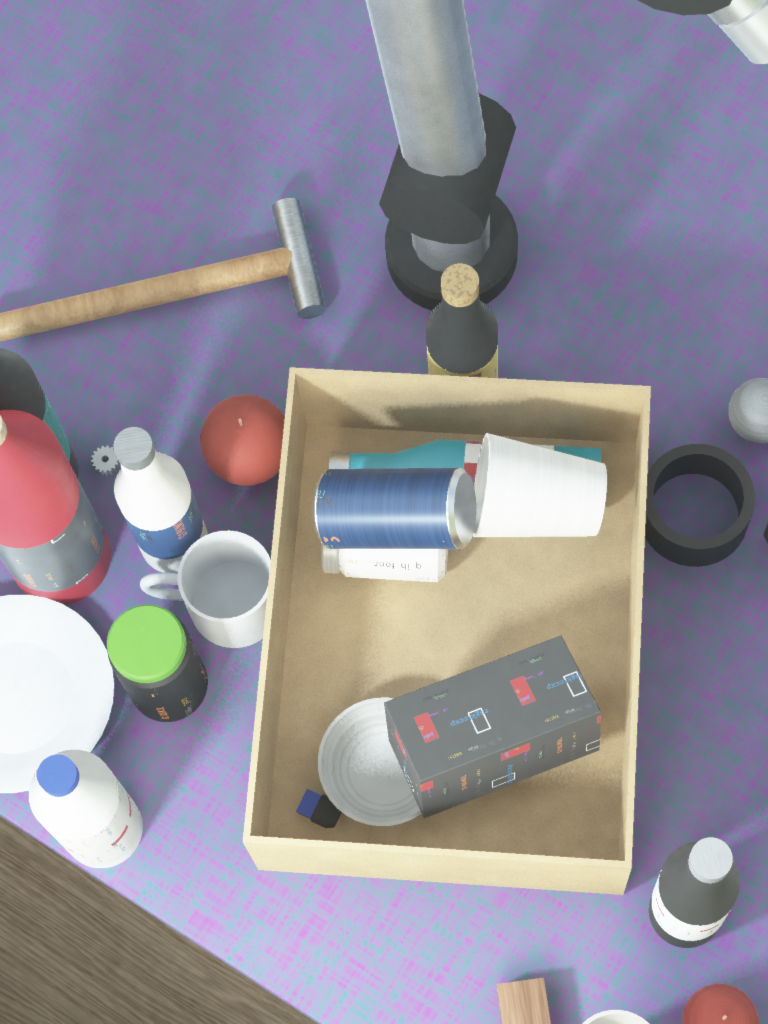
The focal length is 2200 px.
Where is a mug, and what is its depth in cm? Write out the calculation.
Location: (220, 587)
Opposite edges: (193, 620), (254, 539)
Size in the image = √((254 - 193)² + (620 - 539)²) = 101 px
True size ≈ 8.4 cm
Depth = focal length × true size / size in the image = 2200 × 8.4 / 101 = 183.0 cm
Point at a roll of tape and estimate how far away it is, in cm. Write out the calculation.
Location: (715, 469)
Opposite edges: (697, 566), (702, 444)
Size in the image = √((702 - 697)² + (566 - 444)²) = 122 px
True size ≈ 10.4 cm
Depth = focal length × true size / size in the image = 2200 × 10.4 / 122 = 187.5 cm
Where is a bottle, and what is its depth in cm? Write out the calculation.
Location: (85, 808)
Opposite edges: (56, 837), (116, 779)
Size in the image = √((116 - 56)² + (837 - 779)²) = 83 px
True size ≈ 6.4 cm
Depth = focal length × true size / size in the image = 2200 × 6.4 / 83 = 169.6 cm
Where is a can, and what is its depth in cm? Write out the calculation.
Location: (394, 508)
Opposite edges: (312, 508), (475, 508)
Size in the image = 475 - 312 = 163 px
True size ≈ 13.3 cm
Depth = focal length × true size / size in the image = 2200 × 13.3 / 163 = 179.5 cm
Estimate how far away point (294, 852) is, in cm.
173.1
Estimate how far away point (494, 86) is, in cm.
205.3
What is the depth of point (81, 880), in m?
2.554
